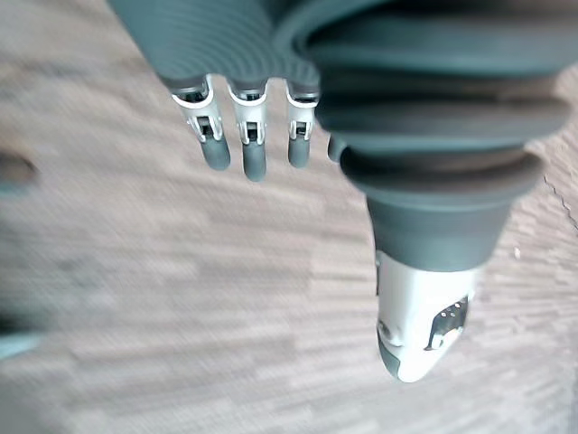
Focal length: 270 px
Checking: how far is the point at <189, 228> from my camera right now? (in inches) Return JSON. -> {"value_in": 22}
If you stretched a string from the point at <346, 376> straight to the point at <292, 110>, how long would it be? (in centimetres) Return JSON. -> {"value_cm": 87}
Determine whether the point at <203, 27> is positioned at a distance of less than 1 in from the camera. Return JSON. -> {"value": false}
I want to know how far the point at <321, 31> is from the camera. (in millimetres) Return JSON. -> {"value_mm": 51}
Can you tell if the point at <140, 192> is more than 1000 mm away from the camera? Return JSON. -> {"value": false}
